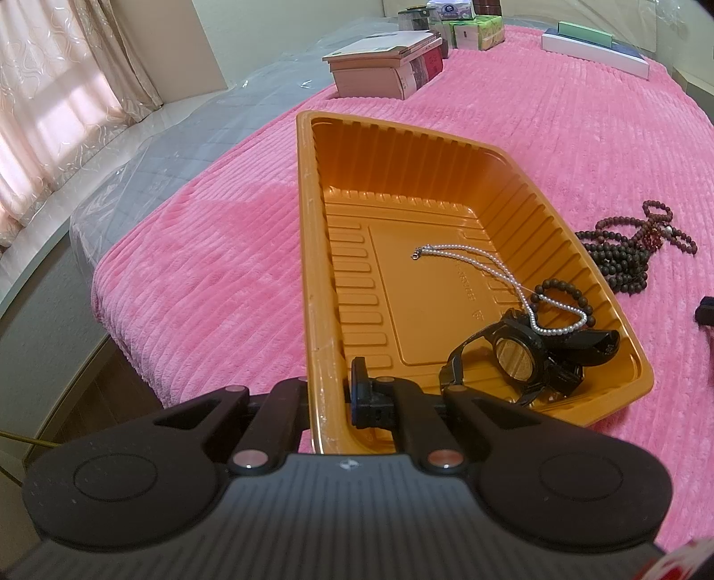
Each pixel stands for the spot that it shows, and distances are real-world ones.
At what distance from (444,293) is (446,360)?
54 mm

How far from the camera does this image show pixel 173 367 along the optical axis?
0.260 metres

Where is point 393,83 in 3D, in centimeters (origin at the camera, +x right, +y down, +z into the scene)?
(7.8, -36.1, 51.8)

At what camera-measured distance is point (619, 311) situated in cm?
16.4

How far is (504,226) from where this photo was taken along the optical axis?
0.268 meters

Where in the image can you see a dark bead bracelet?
(562, 285)

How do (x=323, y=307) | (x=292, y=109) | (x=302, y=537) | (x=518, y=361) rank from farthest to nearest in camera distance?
(x=292, y=109) > (x=518, y=361) > (x=323, y=307) > (x=302, y=537)

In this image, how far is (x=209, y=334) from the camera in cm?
27.4

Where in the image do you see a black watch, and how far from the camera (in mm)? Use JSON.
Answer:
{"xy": [518, 352], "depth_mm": 180}

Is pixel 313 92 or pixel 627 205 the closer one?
pixel 627 205

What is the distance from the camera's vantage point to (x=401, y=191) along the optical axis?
0.291 metres

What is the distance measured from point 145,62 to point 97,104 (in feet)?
1.048

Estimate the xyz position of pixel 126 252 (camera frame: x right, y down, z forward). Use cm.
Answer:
(-31.8, -4.5, 39.4)

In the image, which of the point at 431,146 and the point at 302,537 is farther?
the point at 431,146

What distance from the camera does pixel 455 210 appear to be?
0.300 meters

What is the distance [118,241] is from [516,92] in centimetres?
75.6

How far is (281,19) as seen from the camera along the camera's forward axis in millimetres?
1039

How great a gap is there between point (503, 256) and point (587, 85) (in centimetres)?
59.5

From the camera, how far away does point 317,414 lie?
99 millimetres

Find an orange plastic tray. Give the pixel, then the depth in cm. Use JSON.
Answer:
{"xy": [308, 223], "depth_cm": 15.3}

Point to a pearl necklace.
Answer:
[491, 267]
